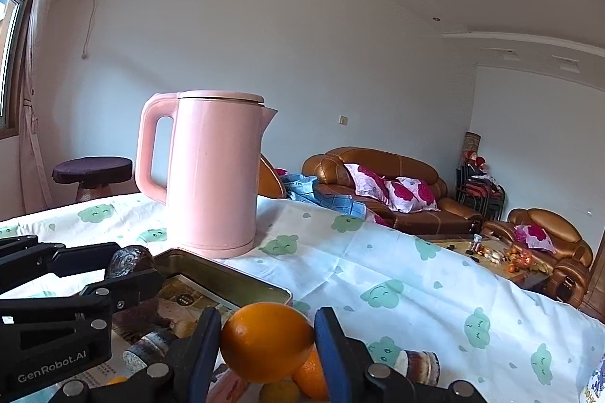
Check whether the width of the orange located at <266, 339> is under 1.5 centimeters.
no

